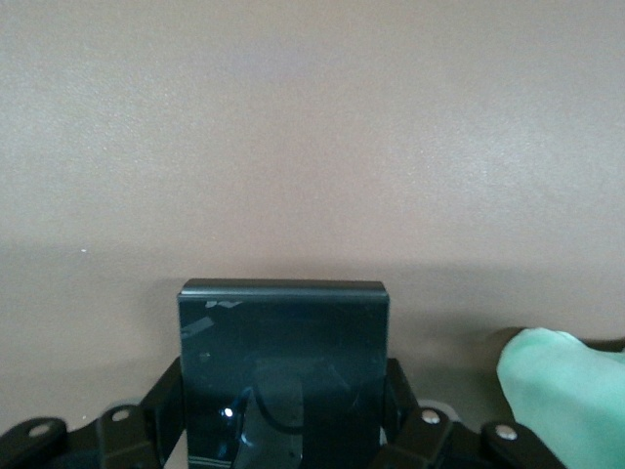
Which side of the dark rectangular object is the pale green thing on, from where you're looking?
To its right

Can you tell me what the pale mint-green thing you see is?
It's a smooth, rounded thing that may be cloth or a covered object, but I can't tell exactly what it is.

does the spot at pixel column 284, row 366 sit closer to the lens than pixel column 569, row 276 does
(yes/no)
yes

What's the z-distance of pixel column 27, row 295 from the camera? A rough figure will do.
About 6 inches.

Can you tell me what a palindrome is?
A palindrome is a word or phrase that reads the same forwards and backwards, such as 'level'.

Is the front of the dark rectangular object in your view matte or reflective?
Reflective

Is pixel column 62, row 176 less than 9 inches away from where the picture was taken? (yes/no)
yes

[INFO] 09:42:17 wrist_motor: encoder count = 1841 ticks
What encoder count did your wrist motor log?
1841 ticks

